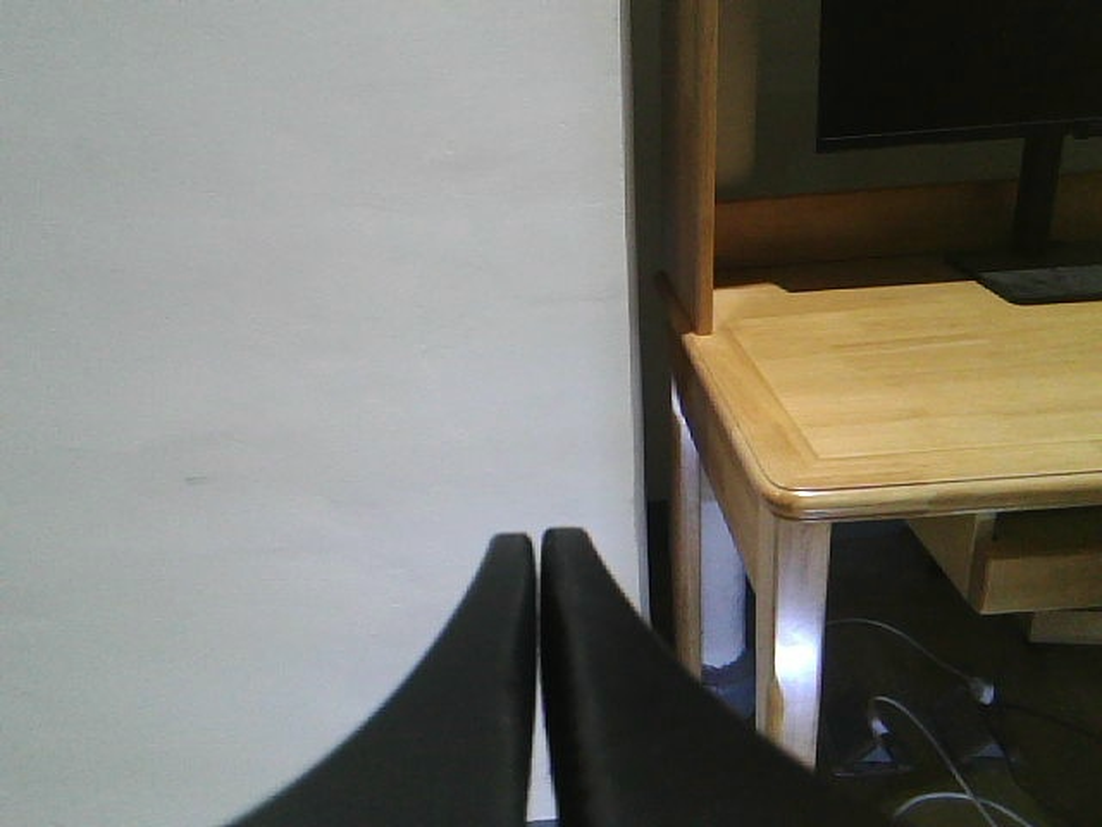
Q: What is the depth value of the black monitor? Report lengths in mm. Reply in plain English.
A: The camera depth at the black monitor is 792 mm.
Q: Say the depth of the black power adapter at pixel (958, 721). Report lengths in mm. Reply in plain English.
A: The black power adapter at pixel (958, 721) is at a depth of 1270 mm.
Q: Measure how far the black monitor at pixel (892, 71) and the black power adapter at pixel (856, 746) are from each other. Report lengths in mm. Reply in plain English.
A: The segment joining the black monitor at pixel (892, 71) and the black power adapter at pixel (856, 746) has a length of 933 mm.
